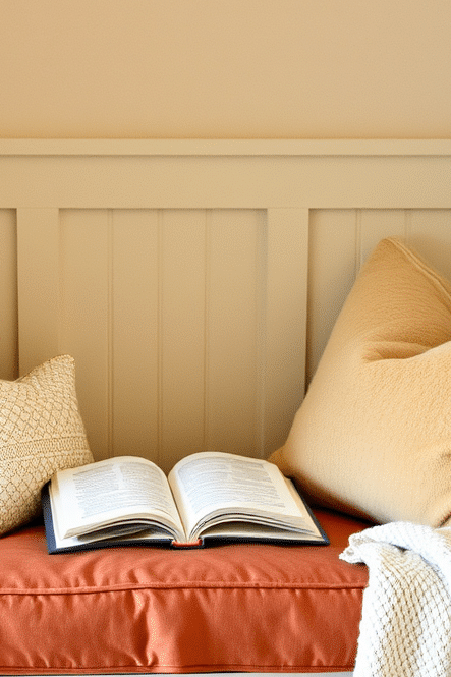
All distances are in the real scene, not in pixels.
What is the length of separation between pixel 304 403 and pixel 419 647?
2.02 feet

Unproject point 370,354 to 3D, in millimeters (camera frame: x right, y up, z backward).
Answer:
(218, -25, -2253)

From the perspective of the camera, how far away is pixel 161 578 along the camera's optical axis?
190cm

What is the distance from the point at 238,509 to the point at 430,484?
0.87ft

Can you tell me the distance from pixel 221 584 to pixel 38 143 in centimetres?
89

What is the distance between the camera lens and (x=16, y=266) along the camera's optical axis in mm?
2492

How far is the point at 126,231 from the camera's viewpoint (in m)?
2.51

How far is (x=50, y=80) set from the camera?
2.48 meters

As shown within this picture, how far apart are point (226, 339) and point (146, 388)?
0.16 meters

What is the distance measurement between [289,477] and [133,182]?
0.56m

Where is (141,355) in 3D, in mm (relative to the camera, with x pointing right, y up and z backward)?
(-145, -30, -2543)

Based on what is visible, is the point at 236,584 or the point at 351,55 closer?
the point at 236,584

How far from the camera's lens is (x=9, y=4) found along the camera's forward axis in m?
2.45

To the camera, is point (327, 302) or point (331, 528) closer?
point (331, 528)

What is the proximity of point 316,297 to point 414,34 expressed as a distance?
0.47 m

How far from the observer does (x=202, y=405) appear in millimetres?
2564

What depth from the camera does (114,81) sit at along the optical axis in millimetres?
2488

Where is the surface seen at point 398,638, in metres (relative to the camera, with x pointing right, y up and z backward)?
(0.21, -0.37, -1.82)

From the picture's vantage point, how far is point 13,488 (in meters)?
2.10

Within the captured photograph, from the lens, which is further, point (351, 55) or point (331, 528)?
point (351, 55)

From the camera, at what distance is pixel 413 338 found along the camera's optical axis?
7.54 ft
